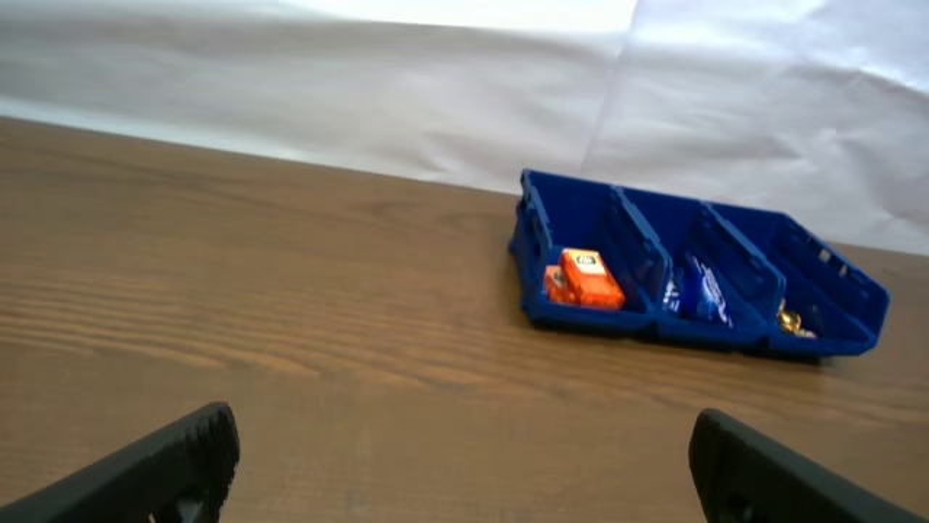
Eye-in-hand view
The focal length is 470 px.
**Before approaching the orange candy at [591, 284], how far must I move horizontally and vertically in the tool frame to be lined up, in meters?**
0.094 meters right / 0.112 meters down.

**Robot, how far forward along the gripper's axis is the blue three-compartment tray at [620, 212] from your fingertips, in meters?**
0.356 meters.

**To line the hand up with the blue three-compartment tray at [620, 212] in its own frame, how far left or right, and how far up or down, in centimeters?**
13.3 centimeters right / 8.2 centimeters down.

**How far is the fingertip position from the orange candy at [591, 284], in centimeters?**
30.8 centimeters.

